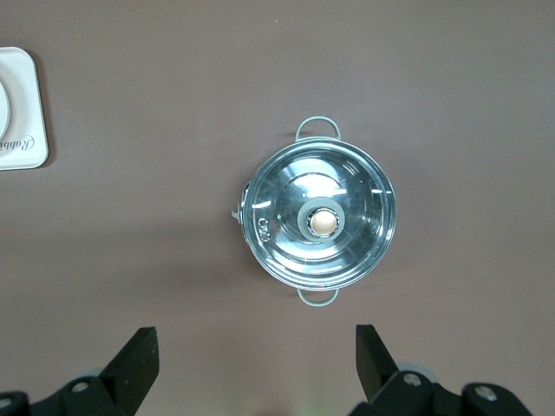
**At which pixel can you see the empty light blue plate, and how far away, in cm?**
There isn't an empty light blue plate in this view.

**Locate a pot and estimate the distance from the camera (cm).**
x=322, y=216, 48.4 cm

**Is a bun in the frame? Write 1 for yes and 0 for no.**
0

